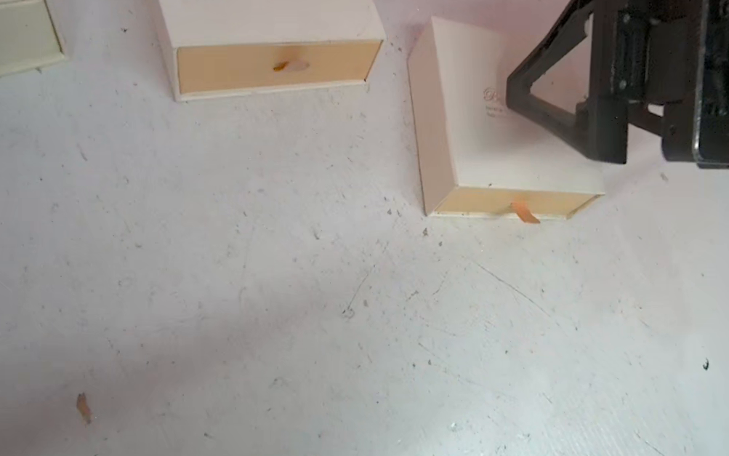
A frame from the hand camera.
Could you estimate how far the spot at pixel (256, 298) is from the camera? In cm, please. Roughly is fine. Spell it out.
Twenty-one centimetres
If you stretched a string from the spot at pixel (161, 238) straight to the spot at pixel (498, 416), how long would it be? In cm, please. Roughly is fine. Spell it out.
Sixteen centimetres
Please give distance of the spot at pixel (299, 36) from the spot at pixel (256, 298). In cm, please. Roughly is fine. Spell it out.
Eleven centimetres
Could you check which is nearer to the camera, the spot at pixel (161, 238) or the spot at pixel (419, 213)?
The spot at pixel (161, 238)
